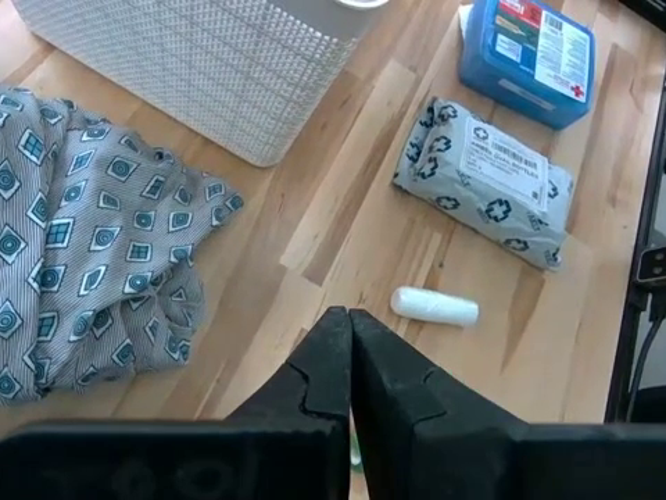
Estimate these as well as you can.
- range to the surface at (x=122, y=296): 27 centimeters.
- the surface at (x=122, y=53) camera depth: 34 centimeters.
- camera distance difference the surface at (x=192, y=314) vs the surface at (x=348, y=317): 24 centimeters.
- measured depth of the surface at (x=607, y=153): 58 centimeters.
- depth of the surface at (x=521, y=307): 46 centimeters.
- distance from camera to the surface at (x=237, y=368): 36 centimeters.
